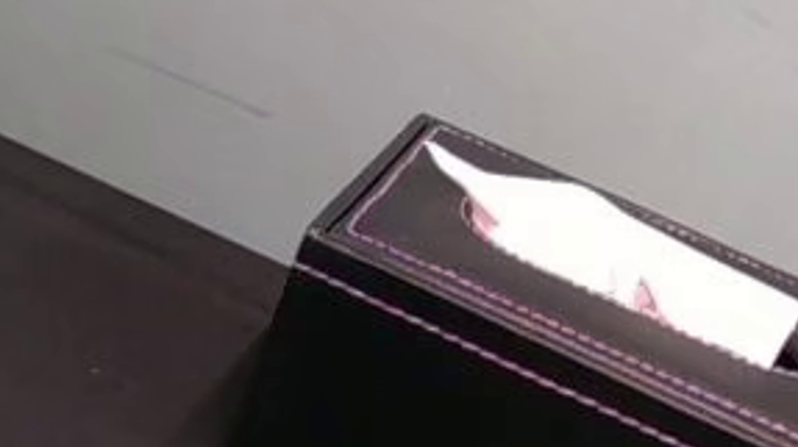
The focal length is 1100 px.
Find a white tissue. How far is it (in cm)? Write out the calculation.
Pixel: (565, 231)
Edge pixels: (453, 182), (793, 328)
Apparent size = √((793 − 453)² + (328 − 182)²) = 370 px
True size ≈ 10.5 cm
Depth = focal length × true size / apparent size = 1100 × 10.5 / 370 = 31.2 cm
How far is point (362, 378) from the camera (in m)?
0.30
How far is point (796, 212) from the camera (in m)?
0.64
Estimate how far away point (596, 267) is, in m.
0.32
